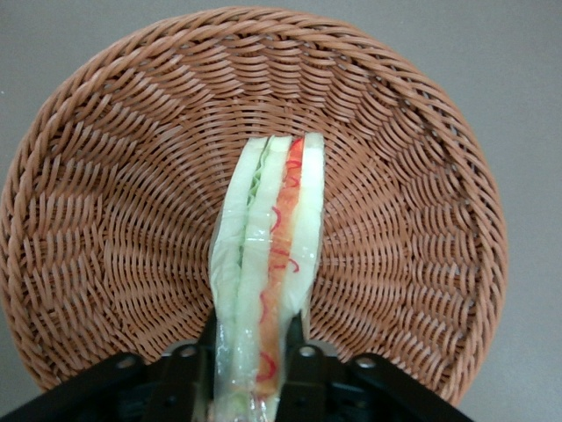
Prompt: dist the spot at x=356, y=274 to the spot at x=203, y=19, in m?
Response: Estimated: 0.180 metres.

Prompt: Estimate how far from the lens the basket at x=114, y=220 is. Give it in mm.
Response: That's 234 millimetres.

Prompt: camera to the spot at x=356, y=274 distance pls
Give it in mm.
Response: Its depth is about 235 millimetres.

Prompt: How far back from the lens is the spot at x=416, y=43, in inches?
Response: 9.1 inches, roughly.

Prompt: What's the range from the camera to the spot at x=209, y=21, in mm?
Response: Somewhere near 178 millimetres.

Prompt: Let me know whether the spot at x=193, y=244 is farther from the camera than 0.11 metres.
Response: yes

